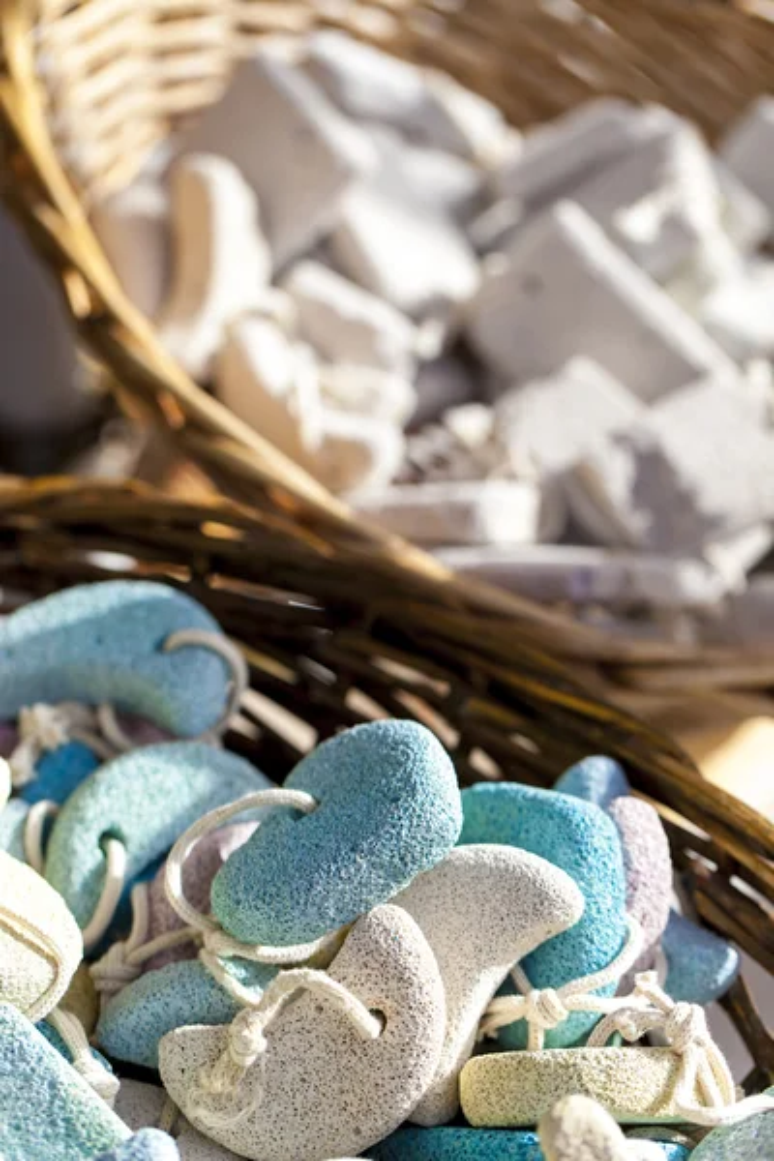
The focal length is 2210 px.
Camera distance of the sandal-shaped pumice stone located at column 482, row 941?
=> approximately 579 mm
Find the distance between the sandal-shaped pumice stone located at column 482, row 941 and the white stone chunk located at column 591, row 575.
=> approximately 344 mm
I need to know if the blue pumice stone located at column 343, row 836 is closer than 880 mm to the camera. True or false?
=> true
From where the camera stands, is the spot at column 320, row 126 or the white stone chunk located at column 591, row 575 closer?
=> the white stone chunk located at column 591, row 575
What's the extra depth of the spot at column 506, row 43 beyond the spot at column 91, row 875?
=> approximately 655 mm
